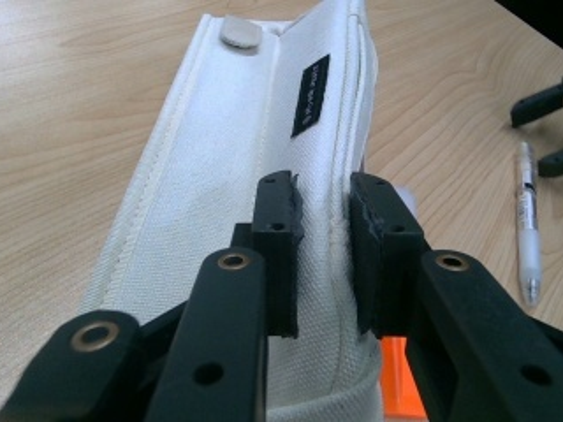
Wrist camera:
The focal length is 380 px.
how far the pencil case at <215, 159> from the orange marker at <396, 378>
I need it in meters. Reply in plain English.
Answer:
The segment joining the pencil case at <215, 159> and the orange marker at <396, 378> has a length of 0.132 metres.
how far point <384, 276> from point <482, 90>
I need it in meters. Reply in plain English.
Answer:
The segment joining point <384, 276> and point <482, 90> has a length of 0.319 metres.
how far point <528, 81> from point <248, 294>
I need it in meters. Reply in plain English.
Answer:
The segment joining point <528, 81> and point <248, 294> has a length of 0.417 metres.
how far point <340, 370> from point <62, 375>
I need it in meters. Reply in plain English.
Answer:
The segment joining point <340, 370> and point <62, 375> has a length of 0.061 metres.
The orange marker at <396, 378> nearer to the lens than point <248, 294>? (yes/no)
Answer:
No.
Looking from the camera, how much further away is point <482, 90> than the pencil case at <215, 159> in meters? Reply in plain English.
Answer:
Subtracting the depth of the pencil case at <215, 159> from that of point <482, 90> gives 0.137 metres.
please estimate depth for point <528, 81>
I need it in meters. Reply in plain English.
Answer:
From where the picture was taken, point <528, 81> is about 0.367 metres away.
